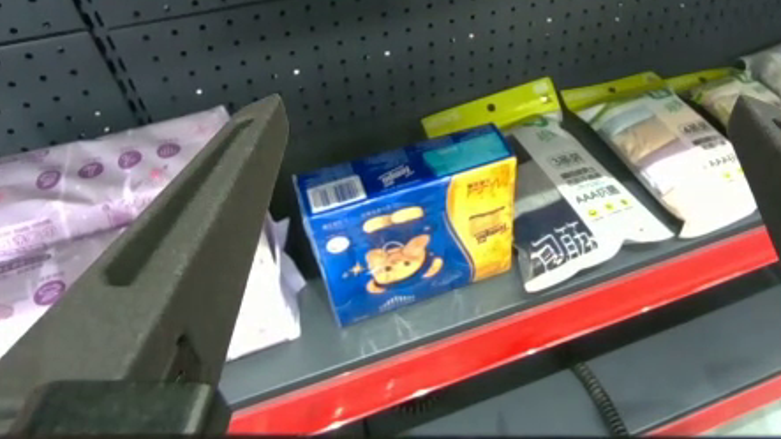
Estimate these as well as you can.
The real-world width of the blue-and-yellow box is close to 0.159 meters.
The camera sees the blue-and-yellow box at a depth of 0.438 meters.
